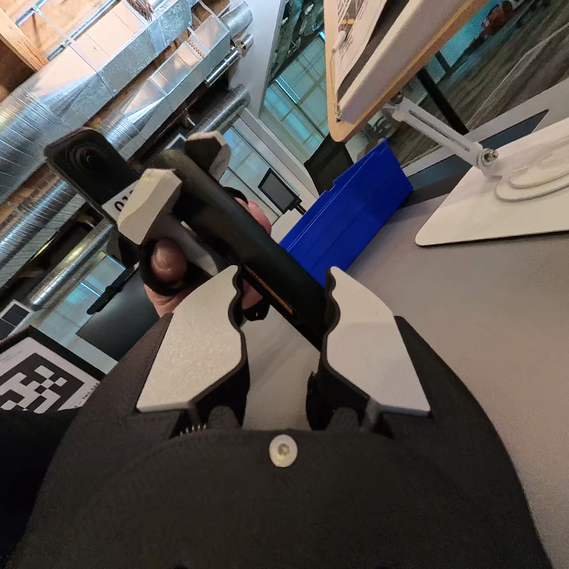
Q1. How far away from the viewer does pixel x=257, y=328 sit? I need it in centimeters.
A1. That's 60.3 centimeters.

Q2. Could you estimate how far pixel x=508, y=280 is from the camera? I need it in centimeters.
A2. The camera is 17.5 centimeters from pixel x=508, y=280.

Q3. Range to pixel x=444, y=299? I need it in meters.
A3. That's 0.209 meters.

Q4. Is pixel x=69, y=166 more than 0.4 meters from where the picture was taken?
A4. nope

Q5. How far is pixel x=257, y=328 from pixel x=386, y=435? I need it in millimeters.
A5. Somewhere around 556 millimeters.

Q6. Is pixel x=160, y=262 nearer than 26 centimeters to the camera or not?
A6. yep

